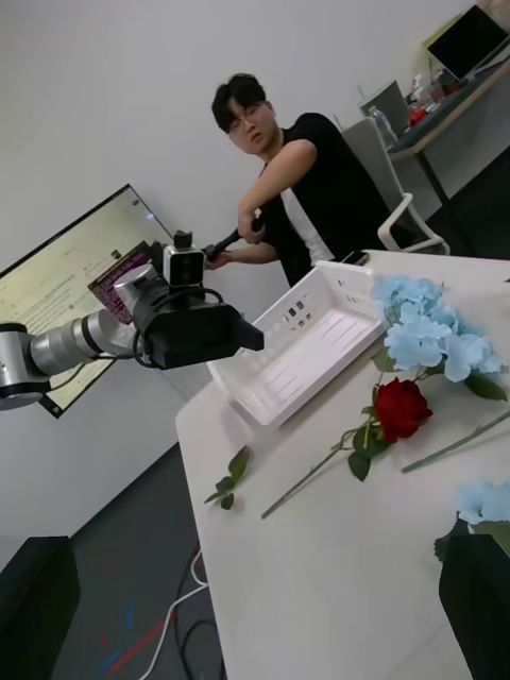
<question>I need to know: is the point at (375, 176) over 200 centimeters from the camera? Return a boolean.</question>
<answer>false</answer>
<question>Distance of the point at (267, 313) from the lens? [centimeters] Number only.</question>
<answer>100.7</answer>
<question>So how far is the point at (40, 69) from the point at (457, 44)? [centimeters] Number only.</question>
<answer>200.2</answer>
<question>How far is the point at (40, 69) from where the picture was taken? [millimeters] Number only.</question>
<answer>1951</answer>
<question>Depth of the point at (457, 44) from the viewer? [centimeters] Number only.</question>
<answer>200.5</answer>
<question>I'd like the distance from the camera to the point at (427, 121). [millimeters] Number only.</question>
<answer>1871</answer>
